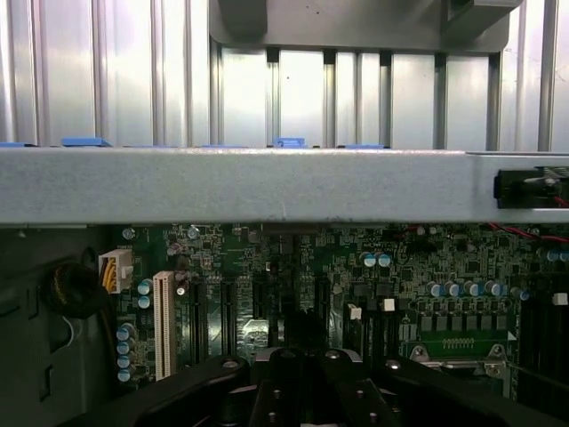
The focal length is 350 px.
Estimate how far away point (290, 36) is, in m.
0.236
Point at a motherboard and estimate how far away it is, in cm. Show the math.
Pixel: (425, 293)
Endpoints: (117, 306), (531, 292)
Size in pixels = sqrt((531 - 117)^2 + (306 - 292)^2) = 414 px
Actual size ≈ 27.5 cm
Depth = focal length * actual size / size in pixels = 350 * 27.5 / 414 = 23.2 cm
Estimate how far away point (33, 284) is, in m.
0.161
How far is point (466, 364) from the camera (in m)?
0.236
